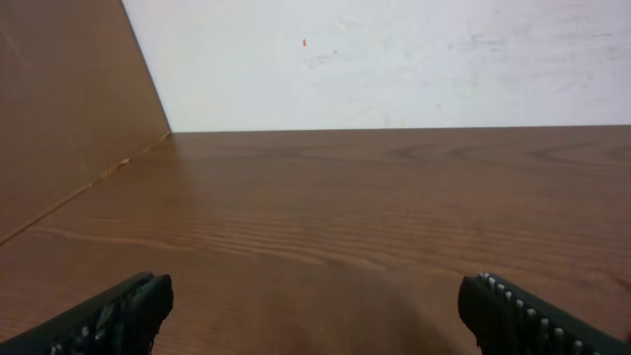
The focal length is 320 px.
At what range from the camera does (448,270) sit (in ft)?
1.001

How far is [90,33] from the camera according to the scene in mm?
549

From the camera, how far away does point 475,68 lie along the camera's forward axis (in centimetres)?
52.0

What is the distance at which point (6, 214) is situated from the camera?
445 millimetres

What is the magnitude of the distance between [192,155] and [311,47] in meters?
0.298

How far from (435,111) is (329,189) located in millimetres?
265

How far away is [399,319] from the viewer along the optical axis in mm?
269

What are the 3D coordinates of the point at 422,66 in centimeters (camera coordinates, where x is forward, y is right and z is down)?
(53.8, 17.6, -18.8)

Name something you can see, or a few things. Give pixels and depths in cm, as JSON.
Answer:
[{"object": "brown board", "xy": [59, 108], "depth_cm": 50.7}]

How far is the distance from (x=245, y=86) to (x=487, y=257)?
0.516 metres

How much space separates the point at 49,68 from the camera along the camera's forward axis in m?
0.492

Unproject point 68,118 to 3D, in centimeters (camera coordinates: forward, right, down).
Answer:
(52.1, -41.0, -9.7)

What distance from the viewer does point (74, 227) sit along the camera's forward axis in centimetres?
44.9

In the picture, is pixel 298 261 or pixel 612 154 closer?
pixel 298 261

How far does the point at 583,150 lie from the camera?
458 mm

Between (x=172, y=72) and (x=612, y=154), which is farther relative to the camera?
(x=172, y=72)

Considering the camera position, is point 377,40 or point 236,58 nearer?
point 377,40

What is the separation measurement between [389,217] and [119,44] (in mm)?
593
